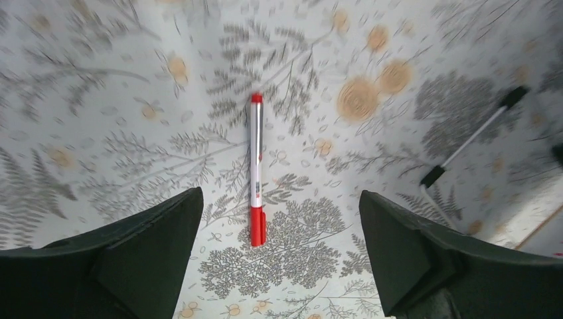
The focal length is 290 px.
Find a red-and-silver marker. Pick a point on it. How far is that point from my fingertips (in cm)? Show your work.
Where the fingertips would meet: pixel (278, 198), depth ≈ 14.9 cm
Red-and-silver marker: pixel (257, 106), depth ≈ 24.3 cm
Ahead = object depth - fingertip depth = 24.3 - 14.9 = 9.4 cm
Right of the fingertips ≈ -2.0 cm
Down from the fingertips ≈ -6.6 cm
Straight-line distance = sqrt(ahead^2 + right^2 + down^2) = sqrt(9.4^2 + (-2.0)^2 + (-6.6)^2) = 11.7 cm
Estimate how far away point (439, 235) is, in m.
0.086
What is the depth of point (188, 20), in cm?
21.5
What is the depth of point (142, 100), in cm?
22.4
